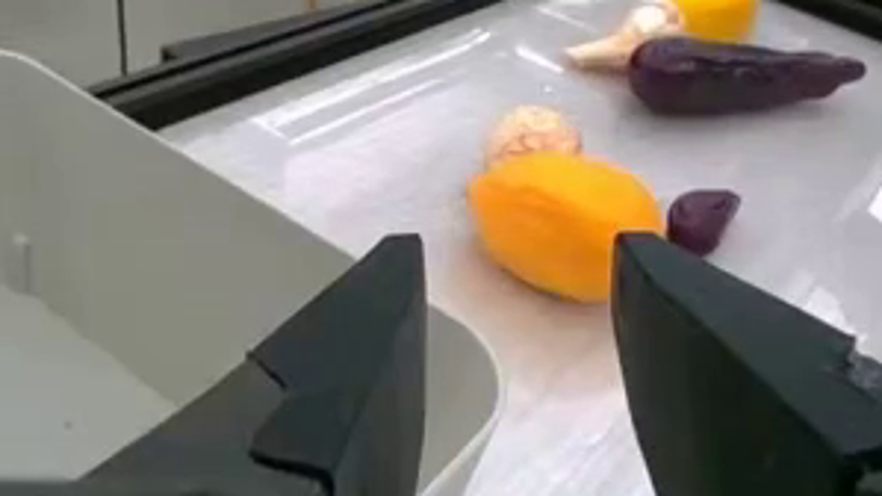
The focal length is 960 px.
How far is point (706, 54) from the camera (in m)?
0.51
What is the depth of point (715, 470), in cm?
7.7
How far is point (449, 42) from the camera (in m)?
0.55
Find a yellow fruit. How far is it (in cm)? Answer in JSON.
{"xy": [553, 202], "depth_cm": 34.8}
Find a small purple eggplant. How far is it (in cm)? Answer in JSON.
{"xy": [703, 208], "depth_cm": 40.6}
